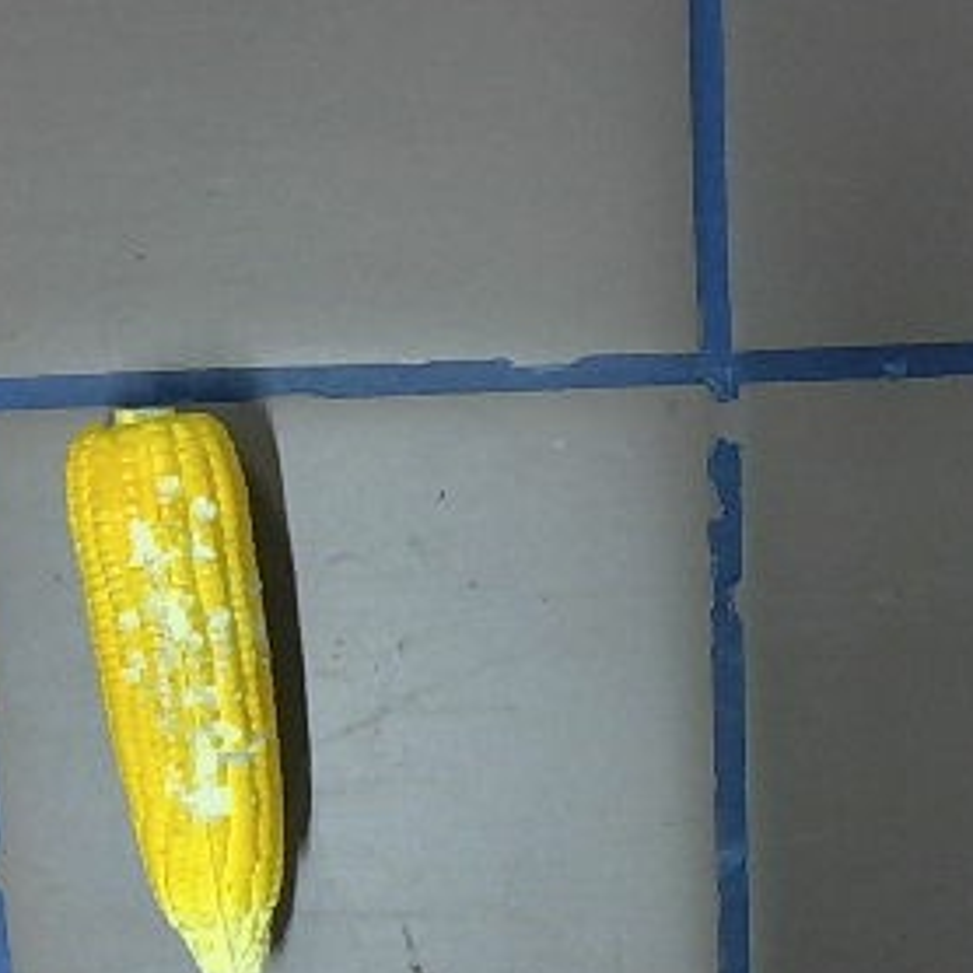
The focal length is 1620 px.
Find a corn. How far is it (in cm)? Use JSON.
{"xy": [155, 481], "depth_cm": 45.1}
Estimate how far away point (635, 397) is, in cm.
48.9
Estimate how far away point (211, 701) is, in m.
0.462
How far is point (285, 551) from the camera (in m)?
0.500
